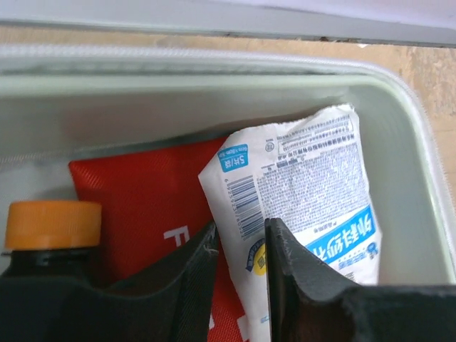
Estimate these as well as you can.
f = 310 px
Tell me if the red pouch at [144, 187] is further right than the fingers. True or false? False
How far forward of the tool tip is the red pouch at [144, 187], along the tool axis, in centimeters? The red pouch at [144, 187]: 0.6cm.
